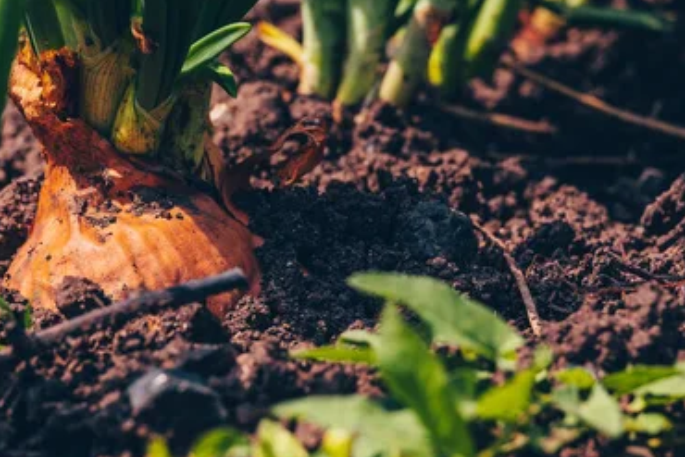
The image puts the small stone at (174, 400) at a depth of forty-six centimetres.
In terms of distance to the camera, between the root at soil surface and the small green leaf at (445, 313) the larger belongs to the root at soil surface.
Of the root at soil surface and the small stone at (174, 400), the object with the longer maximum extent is the root at soil surface.
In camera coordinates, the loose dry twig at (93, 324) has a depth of forty-nine centimetres.
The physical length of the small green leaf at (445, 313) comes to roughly four centimetres.
